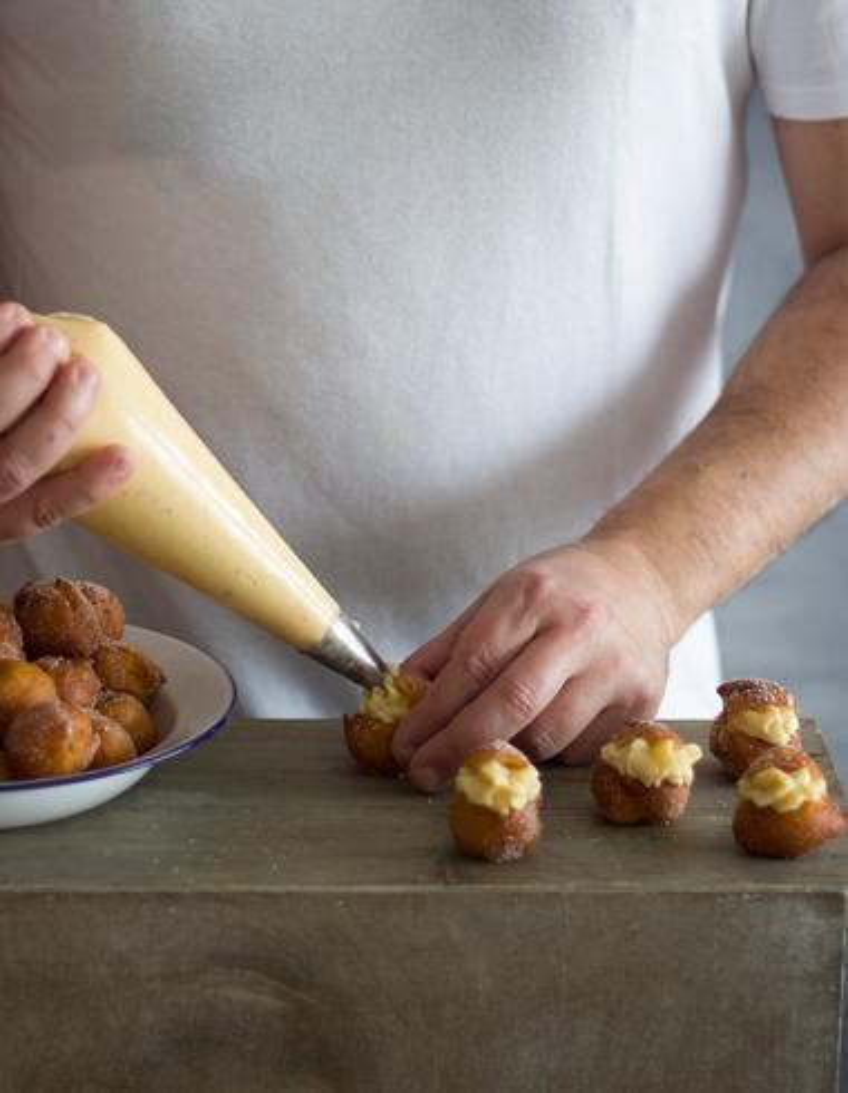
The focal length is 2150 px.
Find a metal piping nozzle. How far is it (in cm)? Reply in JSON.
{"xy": [349, 654], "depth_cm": 116.8}
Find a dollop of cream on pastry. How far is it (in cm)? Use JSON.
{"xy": [652, 759], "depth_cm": 107.9}
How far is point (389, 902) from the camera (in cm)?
101.2
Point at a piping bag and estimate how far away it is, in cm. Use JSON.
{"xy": [199, 514], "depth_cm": 108.4}
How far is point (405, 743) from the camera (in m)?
1.15
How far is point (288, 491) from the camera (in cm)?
144.3
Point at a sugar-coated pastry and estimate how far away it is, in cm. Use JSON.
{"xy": [496, 804], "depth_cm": 103.5}
